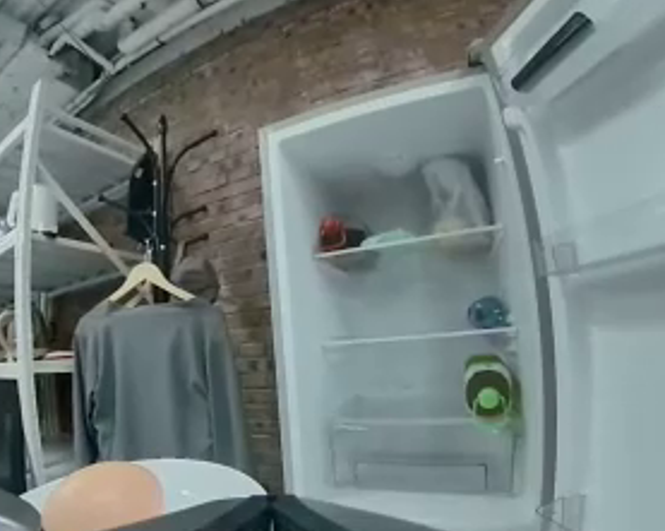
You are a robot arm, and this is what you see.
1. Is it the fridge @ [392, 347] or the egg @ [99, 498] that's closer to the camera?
egg
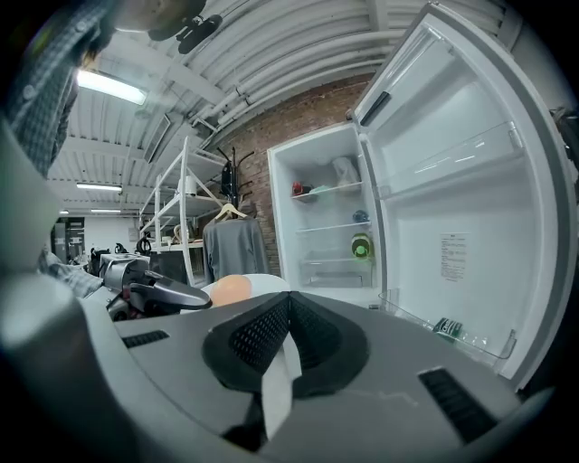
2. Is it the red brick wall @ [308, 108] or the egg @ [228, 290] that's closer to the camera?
egg
